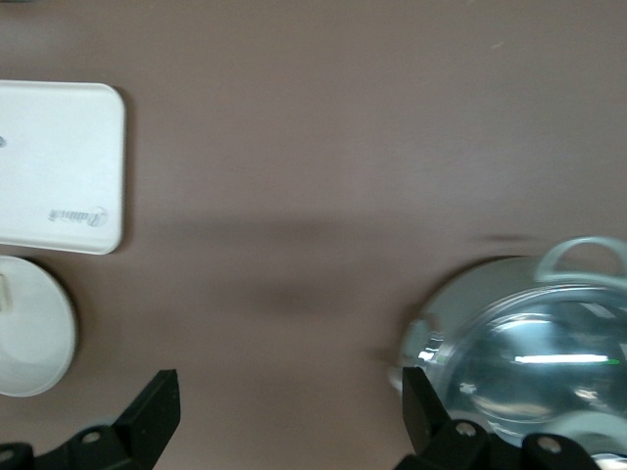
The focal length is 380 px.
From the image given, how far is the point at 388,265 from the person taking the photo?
44.3 centimetres

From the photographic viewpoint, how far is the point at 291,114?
1.463ft

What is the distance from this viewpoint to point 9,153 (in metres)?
0.508

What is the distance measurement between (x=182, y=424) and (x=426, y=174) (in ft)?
1.489

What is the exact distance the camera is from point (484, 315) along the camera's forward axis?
0.306 m

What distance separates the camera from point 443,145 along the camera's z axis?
0.420 m

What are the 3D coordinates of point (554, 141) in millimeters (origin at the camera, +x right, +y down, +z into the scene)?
(254, -101, 400)

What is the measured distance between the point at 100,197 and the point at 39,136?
0.385 feet

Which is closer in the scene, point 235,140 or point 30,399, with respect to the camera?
point 235,140

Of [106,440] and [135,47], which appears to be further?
[135,47]

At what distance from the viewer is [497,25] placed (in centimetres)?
39.9

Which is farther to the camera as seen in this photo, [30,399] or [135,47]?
[30,399]

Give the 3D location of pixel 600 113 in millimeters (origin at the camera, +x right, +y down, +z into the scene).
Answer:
(295, -128, 390)

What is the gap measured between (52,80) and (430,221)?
1.698 ft

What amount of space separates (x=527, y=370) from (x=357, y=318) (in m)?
0.187

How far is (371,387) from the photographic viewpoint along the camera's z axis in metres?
0.460

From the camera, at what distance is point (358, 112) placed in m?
0.432

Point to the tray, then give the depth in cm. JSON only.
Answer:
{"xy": [59, 166], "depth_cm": 50.1}
